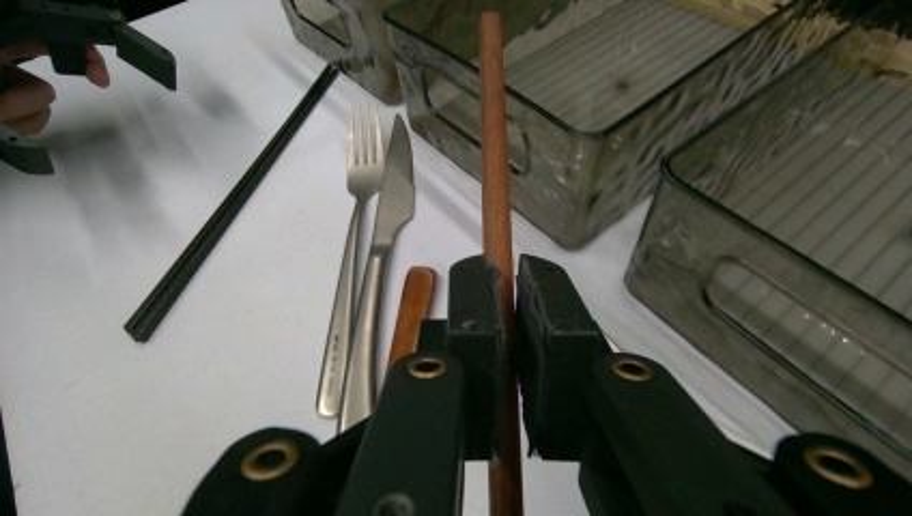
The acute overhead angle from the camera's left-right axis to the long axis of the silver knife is 88°.
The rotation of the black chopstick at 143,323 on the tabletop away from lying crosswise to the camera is 71°.
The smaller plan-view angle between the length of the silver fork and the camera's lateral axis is 86°.
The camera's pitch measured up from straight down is 36°.
